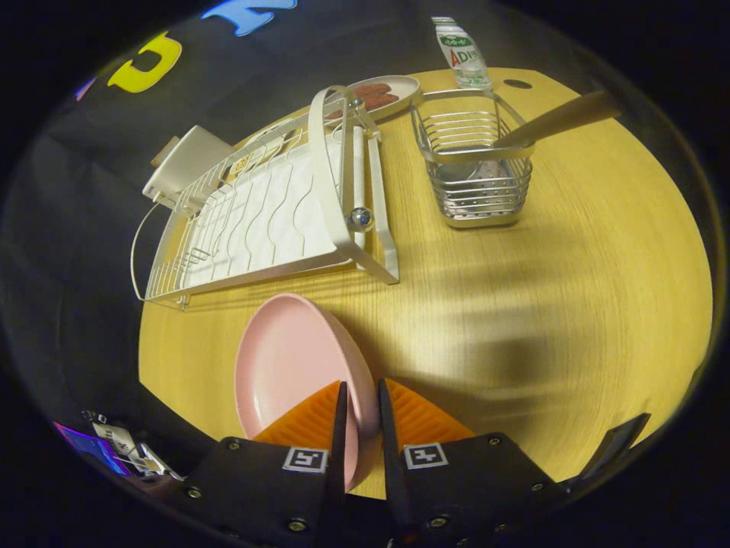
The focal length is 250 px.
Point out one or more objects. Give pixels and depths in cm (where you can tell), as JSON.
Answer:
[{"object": "wire basket", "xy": [475, 167]}, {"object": "plastic bottle", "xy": [461, 53]}, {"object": "white box", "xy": [186, 164], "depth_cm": 37.5}, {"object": "wooden table", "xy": [551, 304], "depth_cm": 13.9}, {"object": "white dish rack", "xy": [262, 213], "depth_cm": 32.7}, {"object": "wooden-handled spoon", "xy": [559, 118]}]

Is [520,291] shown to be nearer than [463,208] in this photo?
Yes

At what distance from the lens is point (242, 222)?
0.344 meters

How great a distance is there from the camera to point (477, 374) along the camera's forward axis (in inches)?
5.64

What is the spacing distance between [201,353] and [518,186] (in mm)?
425

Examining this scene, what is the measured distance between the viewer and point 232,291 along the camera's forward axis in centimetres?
30.3

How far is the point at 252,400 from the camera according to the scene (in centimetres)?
19.8

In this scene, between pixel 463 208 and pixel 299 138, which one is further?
pixel 299 138

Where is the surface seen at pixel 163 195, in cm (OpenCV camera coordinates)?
(-41.5, -19.2, 36.4)

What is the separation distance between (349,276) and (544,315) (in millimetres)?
168

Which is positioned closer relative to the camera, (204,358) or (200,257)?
(204,358)

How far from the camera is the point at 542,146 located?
0.195 meters

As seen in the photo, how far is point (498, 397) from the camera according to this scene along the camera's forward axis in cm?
12.8

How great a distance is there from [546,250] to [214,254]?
0.425 metres

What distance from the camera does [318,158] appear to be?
0.132 metres

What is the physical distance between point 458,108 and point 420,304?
0.342 metres

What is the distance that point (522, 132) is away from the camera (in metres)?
0.092

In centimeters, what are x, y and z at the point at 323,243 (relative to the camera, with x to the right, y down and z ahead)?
(-4.3, -3.6, 25.4)
